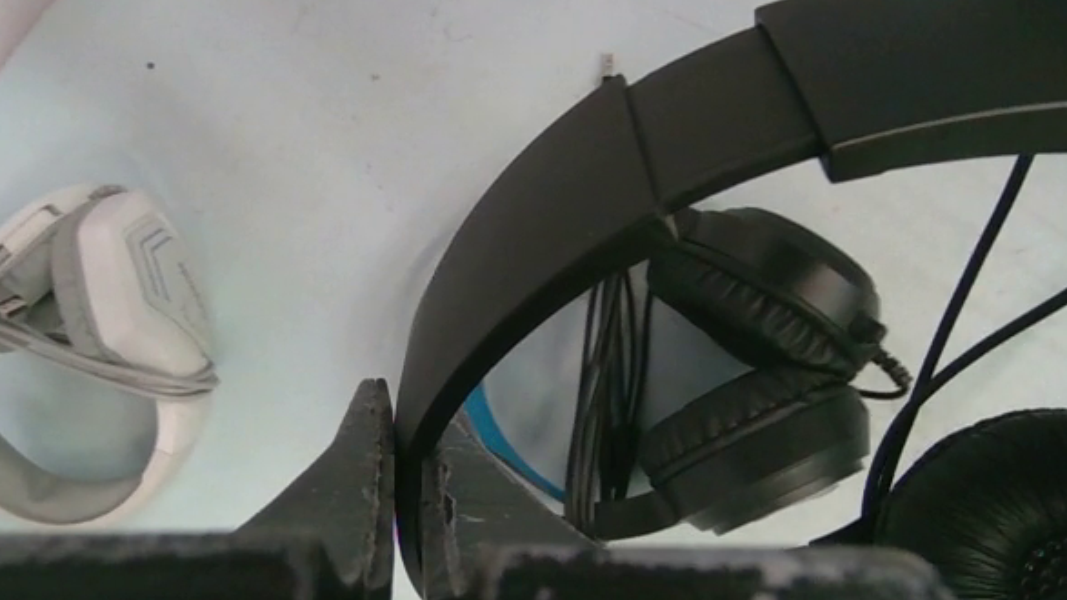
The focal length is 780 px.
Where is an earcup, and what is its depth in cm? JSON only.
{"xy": [764, 440], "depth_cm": 31.7}
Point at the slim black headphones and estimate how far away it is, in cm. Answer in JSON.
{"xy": [920, 68], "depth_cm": 7.5}
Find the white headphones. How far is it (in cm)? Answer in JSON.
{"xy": [75, 290], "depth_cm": 41.4}
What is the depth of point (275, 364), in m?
0.485
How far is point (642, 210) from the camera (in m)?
0.081
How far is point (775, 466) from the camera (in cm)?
31.6
